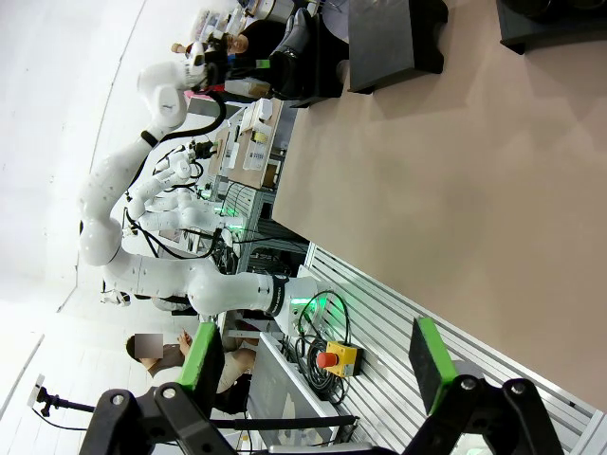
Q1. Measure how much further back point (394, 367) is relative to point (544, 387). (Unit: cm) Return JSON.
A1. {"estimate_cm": 31.6}

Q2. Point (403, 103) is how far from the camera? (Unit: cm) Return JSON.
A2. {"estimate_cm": 60.1}

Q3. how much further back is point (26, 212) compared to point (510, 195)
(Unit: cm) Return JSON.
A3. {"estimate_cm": 349.9}

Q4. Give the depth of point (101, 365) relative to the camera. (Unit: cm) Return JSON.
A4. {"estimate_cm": 293.2}

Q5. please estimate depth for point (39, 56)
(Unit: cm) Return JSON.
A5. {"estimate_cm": 363.3}

